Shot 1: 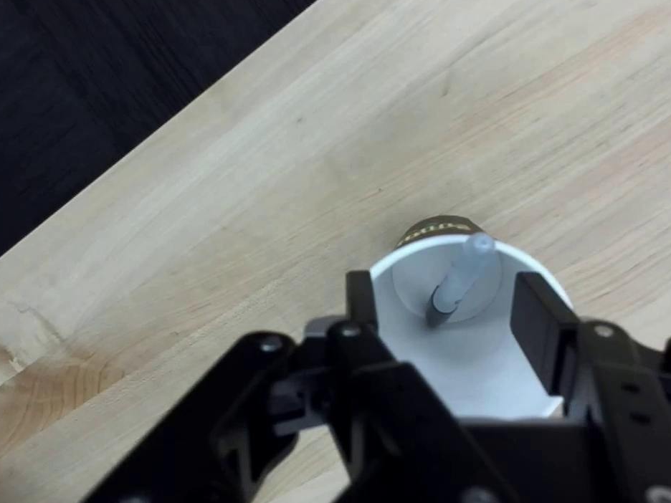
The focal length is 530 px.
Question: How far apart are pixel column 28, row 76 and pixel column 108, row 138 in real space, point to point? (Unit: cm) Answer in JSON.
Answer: {"value_cm": 22.5}

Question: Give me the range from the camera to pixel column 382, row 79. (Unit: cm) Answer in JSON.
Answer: {"value_cm": 28.0}

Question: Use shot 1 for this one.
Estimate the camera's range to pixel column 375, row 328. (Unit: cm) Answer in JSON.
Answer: {"value_cm": 13.1}

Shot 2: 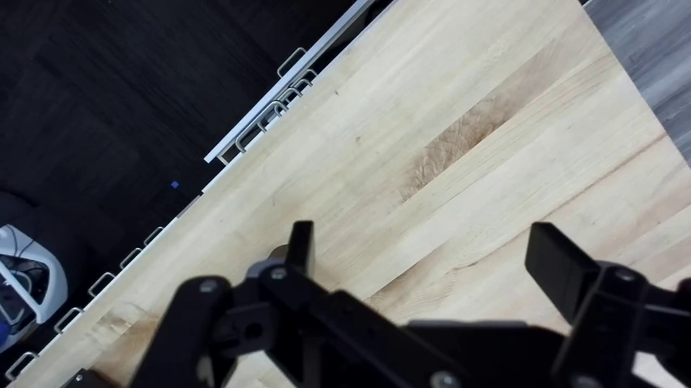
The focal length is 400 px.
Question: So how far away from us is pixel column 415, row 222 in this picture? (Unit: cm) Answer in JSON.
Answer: {"value_cm": 55.0}

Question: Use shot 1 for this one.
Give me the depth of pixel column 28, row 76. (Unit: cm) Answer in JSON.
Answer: {"value_cm": 122.5}

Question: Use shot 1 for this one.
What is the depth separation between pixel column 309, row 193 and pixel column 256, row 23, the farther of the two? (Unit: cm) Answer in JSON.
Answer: {"value_cm": 81.8}

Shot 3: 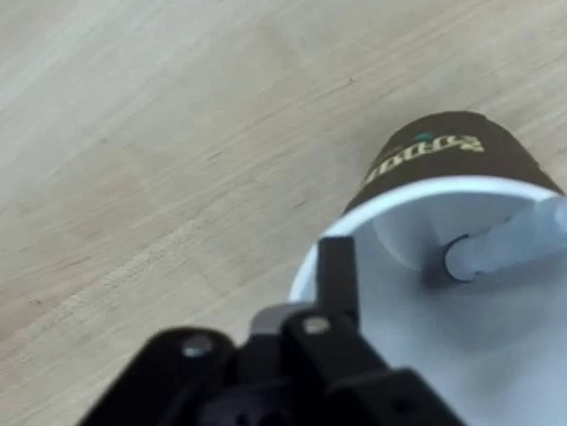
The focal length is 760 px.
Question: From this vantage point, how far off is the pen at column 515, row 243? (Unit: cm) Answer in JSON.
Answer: {"value_cm": 24.9}

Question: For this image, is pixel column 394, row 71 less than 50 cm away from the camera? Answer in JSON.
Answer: {"value": true}

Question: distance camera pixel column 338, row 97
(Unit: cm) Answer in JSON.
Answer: {"value_cm": 26.9}

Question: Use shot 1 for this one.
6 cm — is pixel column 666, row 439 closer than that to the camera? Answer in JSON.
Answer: {"value": false}

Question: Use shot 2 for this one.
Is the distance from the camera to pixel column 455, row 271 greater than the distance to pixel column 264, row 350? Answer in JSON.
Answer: {"value": true}

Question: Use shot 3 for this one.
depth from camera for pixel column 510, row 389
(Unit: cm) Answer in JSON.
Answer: {"value_cm": 23.0}

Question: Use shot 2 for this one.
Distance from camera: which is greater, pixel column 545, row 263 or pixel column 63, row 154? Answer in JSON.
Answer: {"value": "pixel column 63, row 154"}

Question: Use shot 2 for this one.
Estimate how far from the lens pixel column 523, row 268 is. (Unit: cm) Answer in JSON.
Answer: {"value_cm": 57.0}

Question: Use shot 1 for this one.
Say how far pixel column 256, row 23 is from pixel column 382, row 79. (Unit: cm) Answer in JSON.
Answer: {"value_cm": 94.8}

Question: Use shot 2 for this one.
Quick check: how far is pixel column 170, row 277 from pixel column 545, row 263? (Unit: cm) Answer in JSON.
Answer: {"value_cm": 57.9}

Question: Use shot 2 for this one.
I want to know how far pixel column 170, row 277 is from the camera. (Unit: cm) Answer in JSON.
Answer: {"value_cm": 60.2}

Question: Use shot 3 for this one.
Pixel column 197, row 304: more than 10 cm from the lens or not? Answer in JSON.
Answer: {"value": true}

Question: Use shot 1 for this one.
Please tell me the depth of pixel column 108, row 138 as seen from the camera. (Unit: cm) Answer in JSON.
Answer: {"value_cm": 123.5}

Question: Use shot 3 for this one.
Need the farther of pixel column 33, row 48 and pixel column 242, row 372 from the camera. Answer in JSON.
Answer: {"value": "pixel column 33, row 48"}

